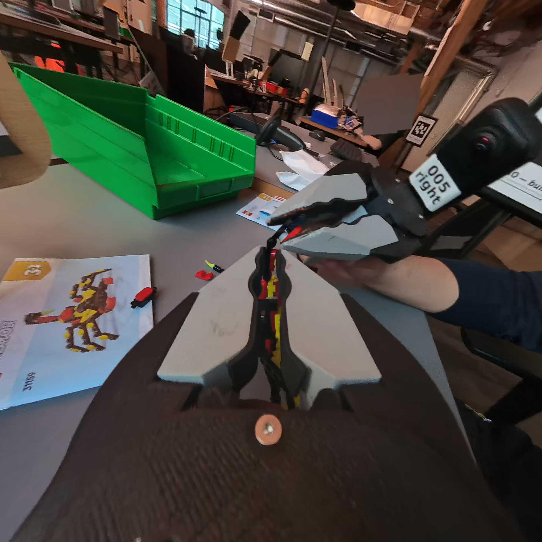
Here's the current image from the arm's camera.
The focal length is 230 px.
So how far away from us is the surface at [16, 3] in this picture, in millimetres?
Close to 1321 millimetres.
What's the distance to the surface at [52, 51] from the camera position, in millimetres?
About 1283 millimetres.
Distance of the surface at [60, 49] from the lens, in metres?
The surface at [60, 49] sits about 1.294 metres away.
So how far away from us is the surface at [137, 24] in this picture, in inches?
It's roughly 177.8 inches from the lens.
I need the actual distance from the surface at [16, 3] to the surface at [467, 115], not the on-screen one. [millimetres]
Estimated: 6985 millimetres.
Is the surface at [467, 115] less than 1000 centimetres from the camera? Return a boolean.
true
